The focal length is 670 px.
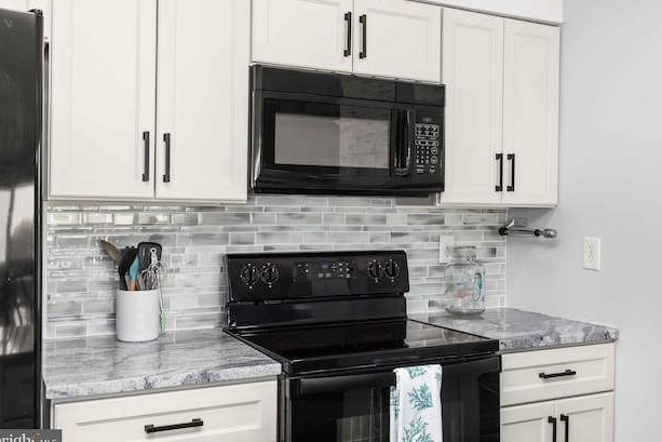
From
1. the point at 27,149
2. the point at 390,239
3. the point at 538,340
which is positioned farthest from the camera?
the point at 390,239

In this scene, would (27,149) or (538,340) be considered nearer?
(27,149)

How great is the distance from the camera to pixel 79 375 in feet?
5.64

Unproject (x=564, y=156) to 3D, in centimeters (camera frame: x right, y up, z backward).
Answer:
(93, 26, -269)

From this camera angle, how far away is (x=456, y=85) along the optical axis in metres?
2.51

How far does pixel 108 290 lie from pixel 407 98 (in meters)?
1.22

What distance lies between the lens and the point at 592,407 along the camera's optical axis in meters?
2.42

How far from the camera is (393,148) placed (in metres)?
2.35

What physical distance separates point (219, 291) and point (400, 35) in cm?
113

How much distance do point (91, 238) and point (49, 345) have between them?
0.37 m

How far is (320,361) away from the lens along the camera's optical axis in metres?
1.88

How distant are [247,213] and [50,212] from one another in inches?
26.5

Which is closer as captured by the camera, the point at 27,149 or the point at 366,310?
the point at 27,149

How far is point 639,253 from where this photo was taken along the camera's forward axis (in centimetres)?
236

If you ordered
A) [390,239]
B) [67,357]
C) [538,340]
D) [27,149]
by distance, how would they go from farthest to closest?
1. [390,239]
2. [538,340]
3. [67,357]
4. [27,149]

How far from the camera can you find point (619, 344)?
244 centimetres

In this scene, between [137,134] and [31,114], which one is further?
[137,134]

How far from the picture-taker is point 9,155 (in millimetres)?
1275

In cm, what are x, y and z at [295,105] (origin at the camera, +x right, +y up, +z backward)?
(-12, 38, -219)

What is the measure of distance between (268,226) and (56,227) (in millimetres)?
733

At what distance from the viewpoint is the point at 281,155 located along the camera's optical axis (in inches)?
85.5

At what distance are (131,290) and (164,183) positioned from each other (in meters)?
0.38

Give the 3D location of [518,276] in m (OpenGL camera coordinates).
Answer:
(0.82, -0.24, -2.93)
